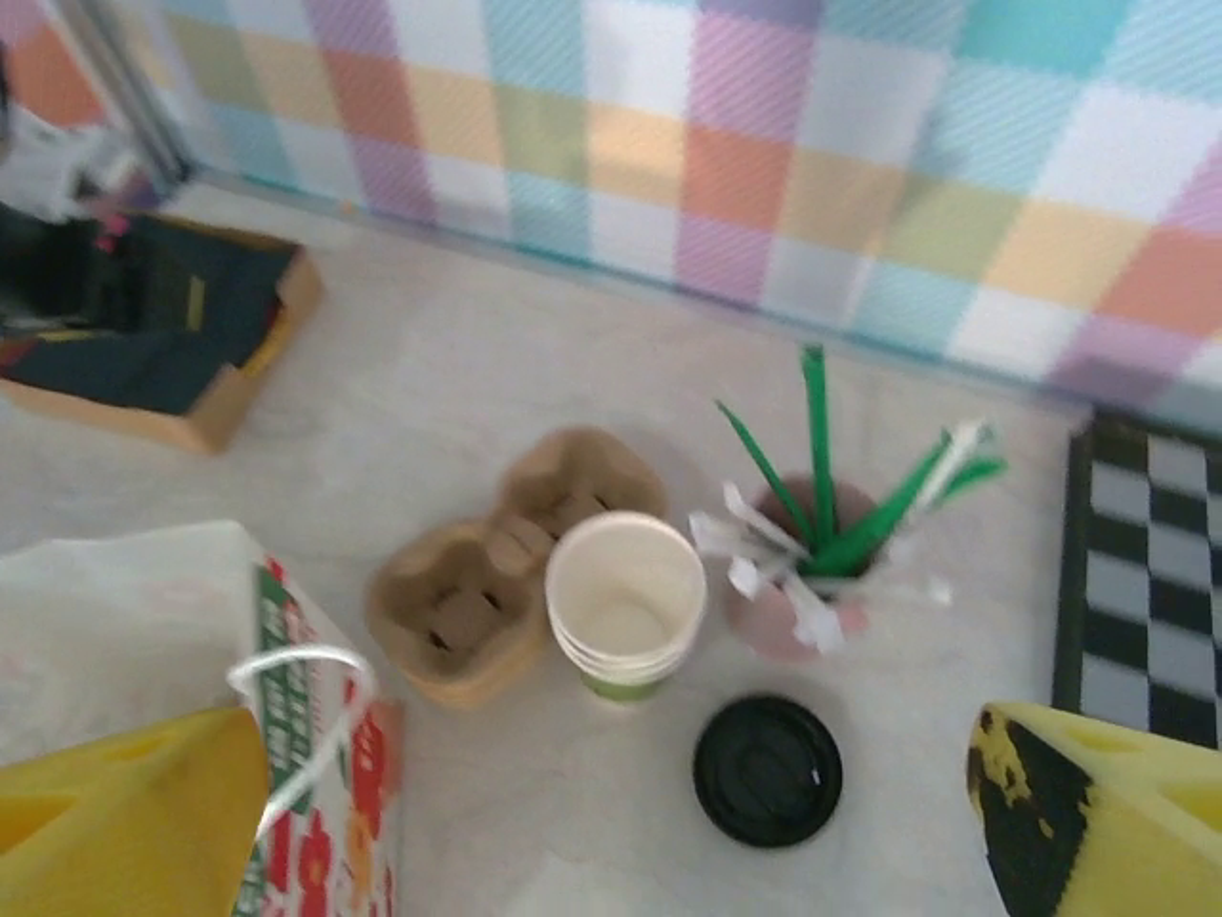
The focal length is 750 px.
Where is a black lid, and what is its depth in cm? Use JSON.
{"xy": [770, 774], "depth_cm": 47.3}
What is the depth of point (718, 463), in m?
0.63
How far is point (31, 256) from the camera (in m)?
0.40
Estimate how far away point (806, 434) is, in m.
0.64
